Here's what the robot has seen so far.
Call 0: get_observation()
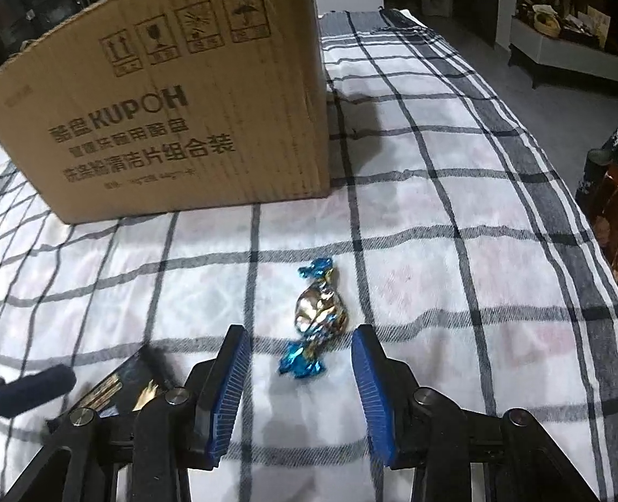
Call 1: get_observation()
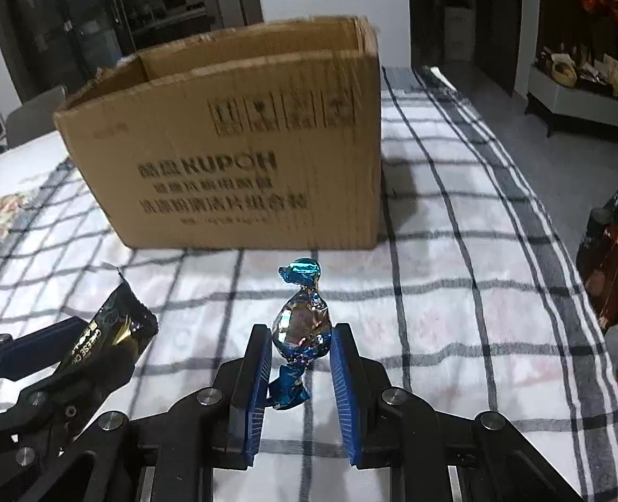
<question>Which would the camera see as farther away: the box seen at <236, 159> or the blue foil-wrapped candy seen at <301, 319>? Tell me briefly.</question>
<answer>The box is the farther one.</answer>
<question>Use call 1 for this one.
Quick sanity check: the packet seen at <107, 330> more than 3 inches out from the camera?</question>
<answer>yes</answer>
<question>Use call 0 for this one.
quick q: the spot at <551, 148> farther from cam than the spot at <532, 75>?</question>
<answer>no</answer>
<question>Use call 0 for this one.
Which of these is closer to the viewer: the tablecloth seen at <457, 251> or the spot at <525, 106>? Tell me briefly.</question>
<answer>Closer: the tablecloth seen at <457, 251></answer>
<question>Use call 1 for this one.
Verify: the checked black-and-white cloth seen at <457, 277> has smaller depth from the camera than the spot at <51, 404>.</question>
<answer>no</answer>
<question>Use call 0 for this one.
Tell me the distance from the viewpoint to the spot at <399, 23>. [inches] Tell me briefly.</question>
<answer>It's 16.2 inches away.</answer>
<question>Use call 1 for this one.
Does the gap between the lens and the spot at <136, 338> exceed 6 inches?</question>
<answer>no</answer>
